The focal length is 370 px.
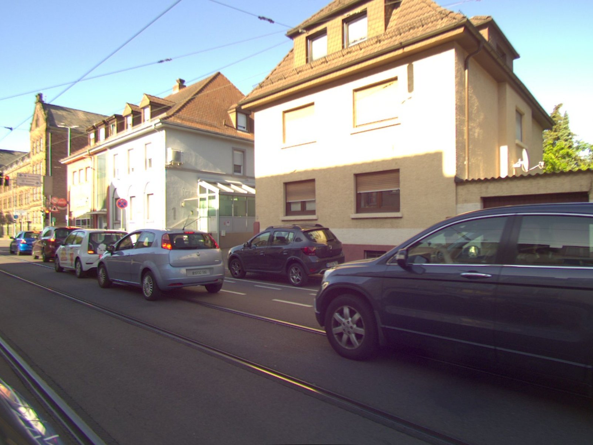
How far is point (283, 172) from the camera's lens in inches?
608

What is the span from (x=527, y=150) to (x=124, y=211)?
2485cm

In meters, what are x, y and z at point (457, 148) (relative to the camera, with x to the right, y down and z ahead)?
(4.72, -2.11, 10.59)

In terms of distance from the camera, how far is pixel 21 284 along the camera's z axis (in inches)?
403

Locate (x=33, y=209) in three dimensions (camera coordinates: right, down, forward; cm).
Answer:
(-4516, -222, 6581)

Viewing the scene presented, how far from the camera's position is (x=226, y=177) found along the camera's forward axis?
85.0 feet

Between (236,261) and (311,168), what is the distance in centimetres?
500

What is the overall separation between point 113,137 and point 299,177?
69.5ft

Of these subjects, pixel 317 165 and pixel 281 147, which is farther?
pixel 281 147

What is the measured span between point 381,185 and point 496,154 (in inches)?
188

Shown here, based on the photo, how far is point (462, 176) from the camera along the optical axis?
10.8 metres

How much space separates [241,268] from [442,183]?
258 inches

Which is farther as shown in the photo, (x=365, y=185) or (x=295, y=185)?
(x=295, y=185)

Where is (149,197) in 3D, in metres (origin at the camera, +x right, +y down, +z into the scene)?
(-9.57, -1.61, 24.67)

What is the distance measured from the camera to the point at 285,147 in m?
15.3

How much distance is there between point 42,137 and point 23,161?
21.0 metres

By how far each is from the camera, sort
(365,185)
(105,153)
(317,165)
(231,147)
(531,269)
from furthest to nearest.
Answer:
(105,153), (231,147), (317,165), (365,185), (531,269)

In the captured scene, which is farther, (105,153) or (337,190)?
(105,153)

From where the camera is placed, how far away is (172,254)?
7.56 meters

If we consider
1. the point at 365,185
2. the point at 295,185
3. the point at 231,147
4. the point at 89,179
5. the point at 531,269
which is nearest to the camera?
the point at 531,269

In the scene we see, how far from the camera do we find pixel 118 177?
27.3 metres

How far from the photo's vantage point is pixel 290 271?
32.7 ft

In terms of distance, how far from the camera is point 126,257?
8.41 m
